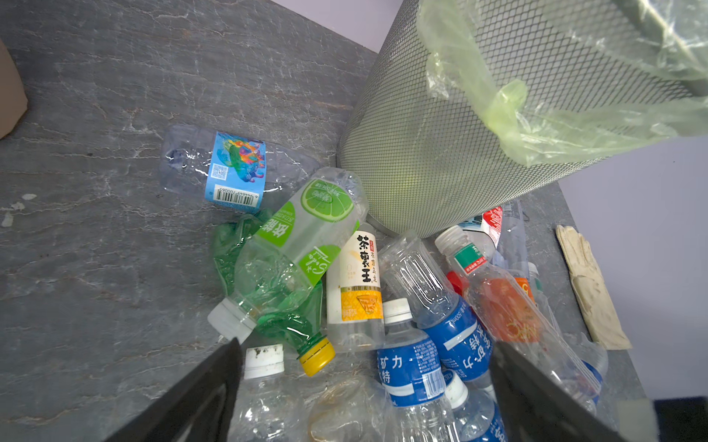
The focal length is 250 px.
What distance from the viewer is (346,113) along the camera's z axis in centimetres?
41.9

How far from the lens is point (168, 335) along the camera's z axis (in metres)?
0.21

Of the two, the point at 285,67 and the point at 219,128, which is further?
the point at 285,67

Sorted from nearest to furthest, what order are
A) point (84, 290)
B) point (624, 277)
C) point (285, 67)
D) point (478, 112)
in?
point (478, 112), point (84, 290), point (285, 67), point (624, 277)

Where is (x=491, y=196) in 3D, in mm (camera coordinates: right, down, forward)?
(133, -19, 249)

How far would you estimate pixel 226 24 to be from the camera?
374 mm

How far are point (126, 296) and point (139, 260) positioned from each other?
0.03m

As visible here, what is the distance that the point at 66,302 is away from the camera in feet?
0.64

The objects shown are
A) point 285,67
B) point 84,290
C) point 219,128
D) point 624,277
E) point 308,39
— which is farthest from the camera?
point 624,277

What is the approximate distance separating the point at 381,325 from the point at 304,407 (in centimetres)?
10.2

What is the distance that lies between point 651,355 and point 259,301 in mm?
783

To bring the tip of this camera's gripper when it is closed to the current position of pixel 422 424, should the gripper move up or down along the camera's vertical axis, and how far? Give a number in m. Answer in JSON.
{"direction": "down", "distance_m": 0.121}

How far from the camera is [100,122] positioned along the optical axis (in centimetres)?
25.2

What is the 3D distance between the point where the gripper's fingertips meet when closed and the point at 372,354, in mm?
216

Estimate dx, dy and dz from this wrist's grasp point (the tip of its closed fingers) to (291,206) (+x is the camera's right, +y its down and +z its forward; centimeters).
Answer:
(-5.9, -6.0, 12.6)

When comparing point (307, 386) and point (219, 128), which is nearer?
point (307, 386)

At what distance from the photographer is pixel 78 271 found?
20.4 centimetres

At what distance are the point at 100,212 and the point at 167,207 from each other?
4.9cm

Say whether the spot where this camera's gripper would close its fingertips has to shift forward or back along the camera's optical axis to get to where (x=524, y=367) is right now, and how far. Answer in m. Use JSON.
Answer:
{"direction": "back", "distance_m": 0.018}

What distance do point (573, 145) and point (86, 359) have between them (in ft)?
1.24

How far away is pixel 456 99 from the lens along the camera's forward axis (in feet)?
0.58

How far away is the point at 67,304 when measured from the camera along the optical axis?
0.19 metres

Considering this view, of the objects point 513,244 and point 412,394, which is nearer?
point 412,394

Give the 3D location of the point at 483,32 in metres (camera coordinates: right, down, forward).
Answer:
(0.075, -0.104, 0.150)

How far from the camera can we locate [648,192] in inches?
23.22

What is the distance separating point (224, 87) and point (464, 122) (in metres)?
0.31

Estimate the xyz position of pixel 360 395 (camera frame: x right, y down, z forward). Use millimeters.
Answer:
(1, 175, 262)
